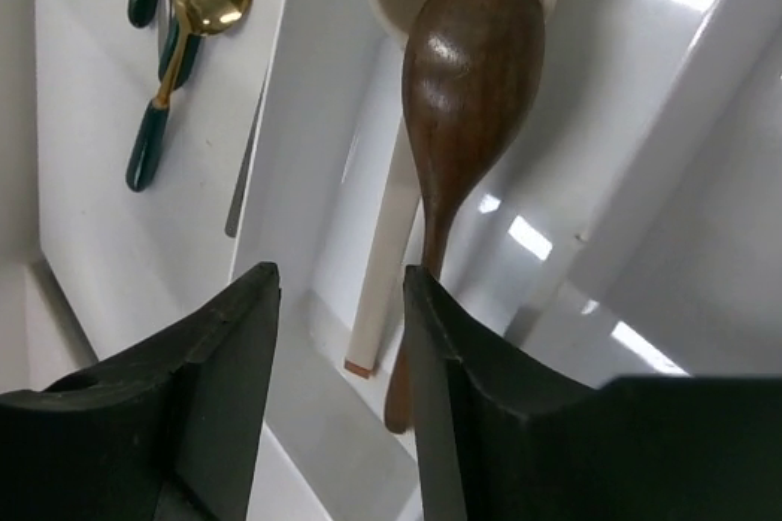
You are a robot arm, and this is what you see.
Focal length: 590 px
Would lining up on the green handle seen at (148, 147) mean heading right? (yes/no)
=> No
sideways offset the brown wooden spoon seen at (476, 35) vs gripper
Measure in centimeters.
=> 3.0 to the right
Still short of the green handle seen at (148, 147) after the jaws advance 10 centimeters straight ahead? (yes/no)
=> Yes
